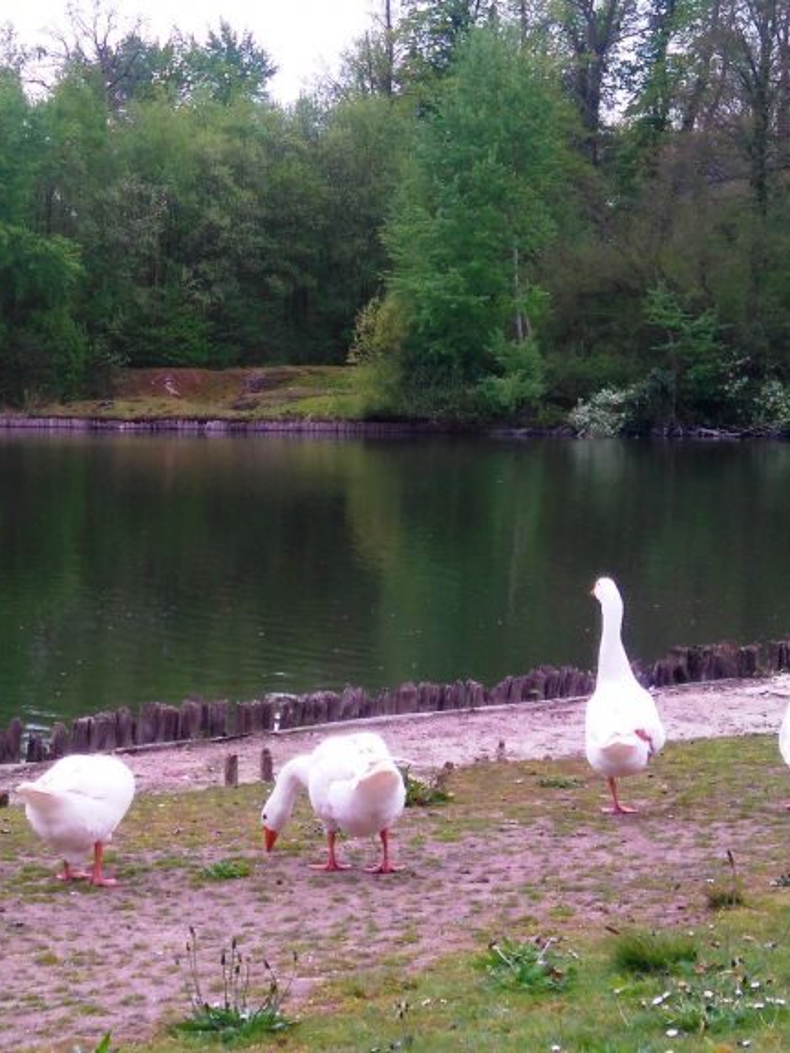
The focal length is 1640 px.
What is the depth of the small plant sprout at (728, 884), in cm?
915.6
